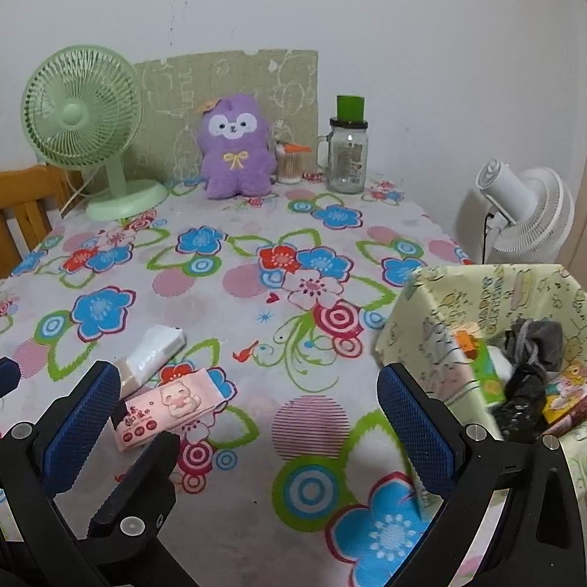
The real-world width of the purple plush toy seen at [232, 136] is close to 12.1 centimeters.
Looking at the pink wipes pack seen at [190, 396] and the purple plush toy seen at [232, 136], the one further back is the purple plush toy.
